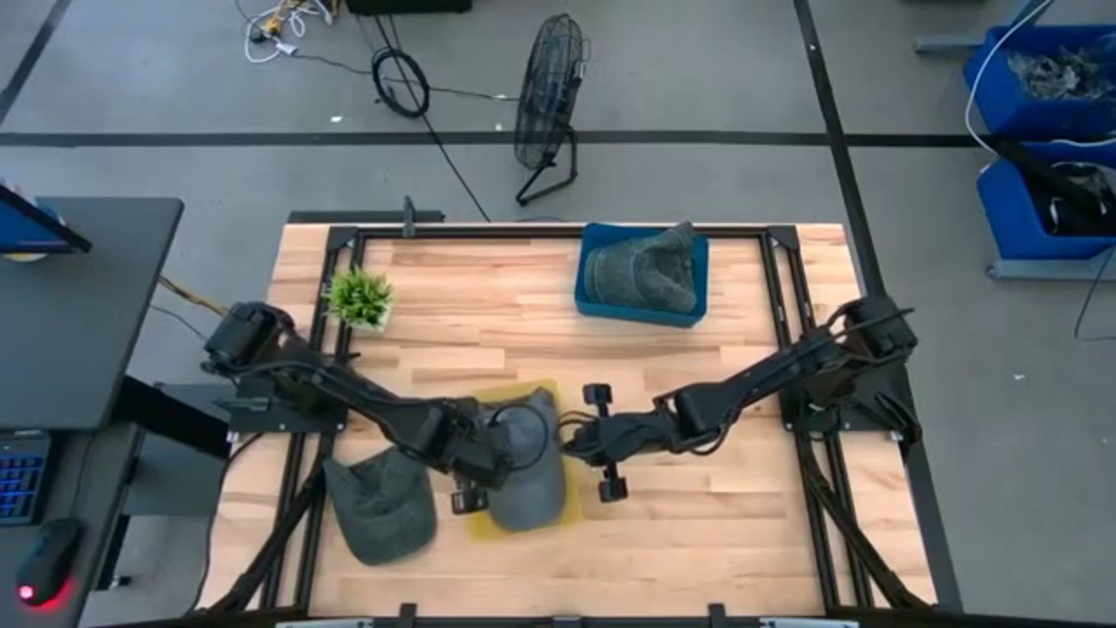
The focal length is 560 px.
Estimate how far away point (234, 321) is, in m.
0.67
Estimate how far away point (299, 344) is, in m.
0.65
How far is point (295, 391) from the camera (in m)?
0.87
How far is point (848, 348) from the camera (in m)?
0.76
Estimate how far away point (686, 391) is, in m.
0.77
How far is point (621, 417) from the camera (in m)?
0.74
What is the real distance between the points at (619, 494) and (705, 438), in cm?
17.3
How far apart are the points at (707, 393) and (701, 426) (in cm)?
4.5
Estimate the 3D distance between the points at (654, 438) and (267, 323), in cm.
51.6
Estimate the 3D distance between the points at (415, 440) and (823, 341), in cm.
51.8
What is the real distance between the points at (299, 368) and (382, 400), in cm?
10.6
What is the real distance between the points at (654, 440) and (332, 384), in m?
0.42
